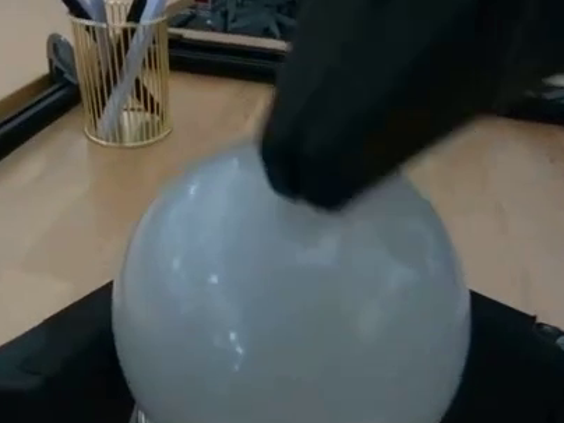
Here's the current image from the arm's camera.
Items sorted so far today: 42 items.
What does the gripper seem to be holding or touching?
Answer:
A shiny, rounded whitish object
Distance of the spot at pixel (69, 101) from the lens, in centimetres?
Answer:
41.9cm
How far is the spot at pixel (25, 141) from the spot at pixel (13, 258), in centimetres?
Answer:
15.4cm
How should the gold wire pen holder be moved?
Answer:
Keep it upright and move it slowly so that nothing inside falls out.
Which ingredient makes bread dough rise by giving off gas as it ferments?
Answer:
Yeast
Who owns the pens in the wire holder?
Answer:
I can't tell who owns them from a photo.
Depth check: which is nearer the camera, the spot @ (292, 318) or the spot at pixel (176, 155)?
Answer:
the spot @ (292, 318)
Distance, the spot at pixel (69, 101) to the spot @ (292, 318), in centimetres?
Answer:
43.2cm
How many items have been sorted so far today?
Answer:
So far today, 42 items have been sorted.
